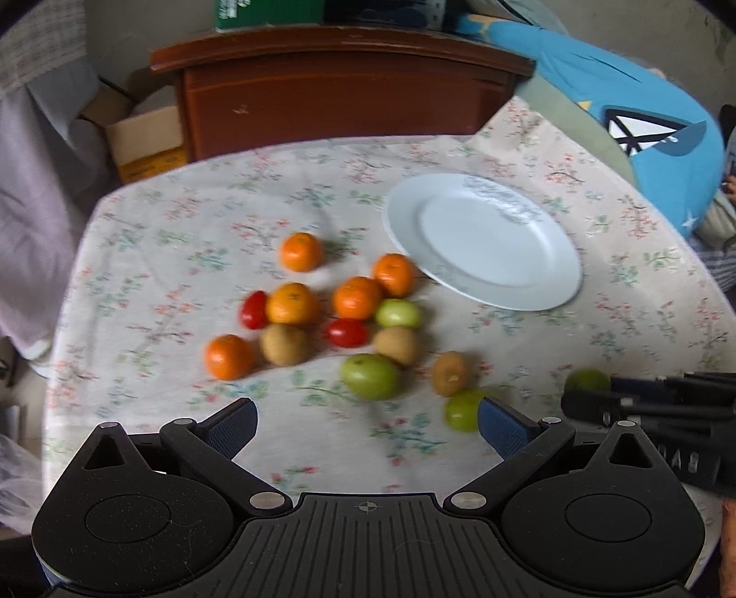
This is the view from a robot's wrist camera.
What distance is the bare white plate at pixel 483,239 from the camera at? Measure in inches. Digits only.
12.4
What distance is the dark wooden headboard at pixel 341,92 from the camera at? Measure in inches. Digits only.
13.7
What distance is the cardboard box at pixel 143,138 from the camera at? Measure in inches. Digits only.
15.0
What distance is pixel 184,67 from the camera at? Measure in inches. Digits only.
10.1
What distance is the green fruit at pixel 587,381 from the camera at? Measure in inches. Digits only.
6.7
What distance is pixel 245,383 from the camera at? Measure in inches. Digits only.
8.1
